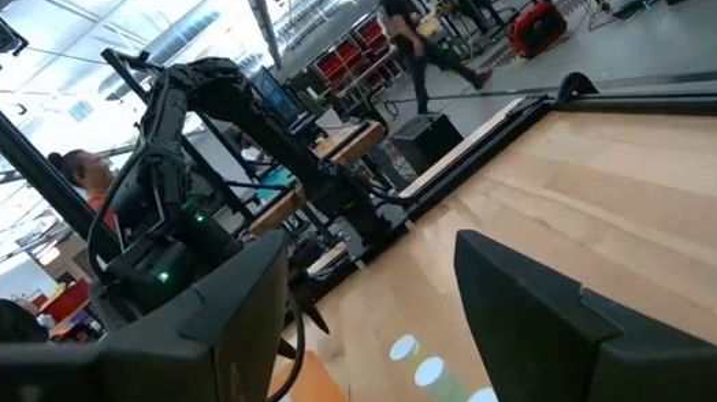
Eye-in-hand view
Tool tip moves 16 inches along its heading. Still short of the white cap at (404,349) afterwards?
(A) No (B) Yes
(A)
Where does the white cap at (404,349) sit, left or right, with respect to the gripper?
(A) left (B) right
(B)
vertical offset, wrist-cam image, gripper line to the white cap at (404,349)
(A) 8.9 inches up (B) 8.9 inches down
(B)
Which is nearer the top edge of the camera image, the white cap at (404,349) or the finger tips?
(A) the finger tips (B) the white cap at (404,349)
(A)
